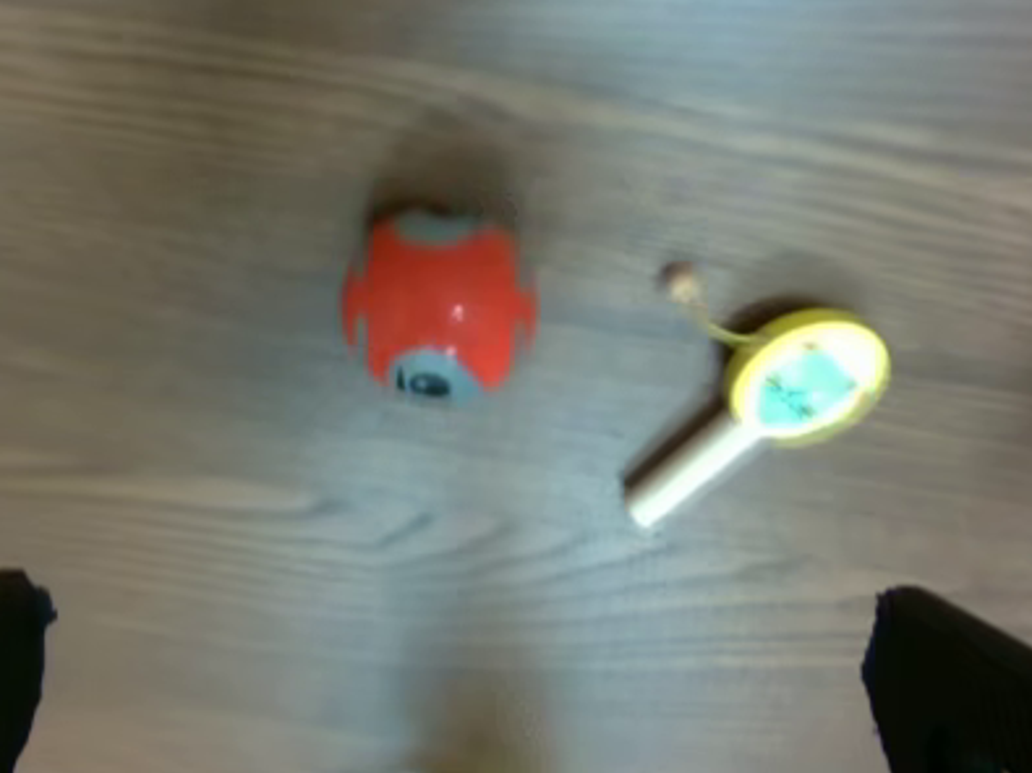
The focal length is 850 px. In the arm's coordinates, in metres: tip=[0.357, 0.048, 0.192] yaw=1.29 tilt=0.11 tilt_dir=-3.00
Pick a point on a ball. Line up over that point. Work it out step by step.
Ball: pixel (437, 291)
Spot straight below the gripper: (483, 256)
Gap right in the picture ≈ -0.012 m
Gap up in the picture ≈ -0.008 m
Picture right, in the arm's axes = (cos(yaw), sin(yaw)) = (cos(1.29), sin(1.29)) = (0.277, 0.961)
Picture up, in the arm's axes = (-sin(yaw), cos(yaw)) = (-0.961, 0.277)
Move = gap right × picture right + gap up × picture up = -0.012 × (0.277, 0.961) + (-0.008) × (-0.961, 0.277) = (0.004, -0.014) m
New position = tip + move = (0.357, 0.048) + (0.004, -0.014) = (0.361, 0.034) m
Length of the move = √(0.004² + (-0.014)²) = 0.015 m
Lined up already (within 0.02 m)? 0.015 < 0.02, so yes
